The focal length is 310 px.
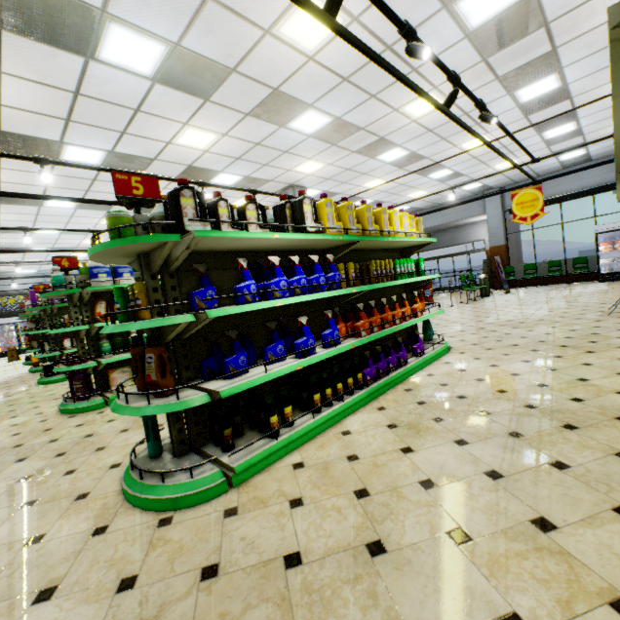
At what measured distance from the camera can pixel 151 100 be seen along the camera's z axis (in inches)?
213

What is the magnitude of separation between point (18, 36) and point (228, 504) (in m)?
5.89

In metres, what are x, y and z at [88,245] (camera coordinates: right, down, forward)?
(-10.61, -3.11, 14.94)

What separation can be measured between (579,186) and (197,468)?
704 inches

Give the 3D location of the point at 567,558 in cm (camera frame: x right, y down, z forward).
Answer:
(119, 114, 144)

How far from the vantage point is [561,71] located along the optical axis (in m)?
6.30

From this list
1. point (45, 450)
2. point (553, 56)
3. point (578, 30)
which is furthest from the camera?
point (553, 56)

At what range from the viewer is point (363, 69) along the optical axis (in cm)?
539

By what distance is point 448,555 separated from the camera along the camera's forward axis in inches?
60.5

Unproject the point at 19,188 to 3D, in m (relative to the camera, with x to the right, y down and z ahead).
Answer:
(-7.43, -3.11, 8.00)

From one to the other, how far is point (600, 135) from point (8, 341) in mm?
30395

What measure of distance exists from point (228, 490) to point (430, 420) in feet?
6.19

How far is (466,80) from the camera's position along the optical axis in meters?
6.13

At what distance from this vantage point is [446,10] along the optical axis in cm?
441

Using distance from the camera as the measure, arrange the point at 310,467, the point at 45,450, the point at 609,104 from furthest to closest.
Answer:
the point at 609,104 → the point at 45,450 → the point at 310,467

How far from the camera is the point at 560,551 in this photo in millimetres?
1475

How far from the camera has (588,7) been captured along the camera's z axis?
4.73 metres

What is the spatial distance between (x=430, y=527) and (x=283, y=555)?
82 centimetres

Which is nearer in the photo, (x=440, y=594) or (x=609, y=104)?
(x=440, y=594)

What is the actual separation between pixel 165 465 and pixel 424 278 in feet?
13.4

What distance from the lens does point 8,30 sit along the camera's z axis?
12.4ft

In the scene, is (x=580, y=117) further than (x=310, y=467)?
Yes

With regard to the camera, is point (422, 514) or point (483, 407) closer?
point (422, 514)
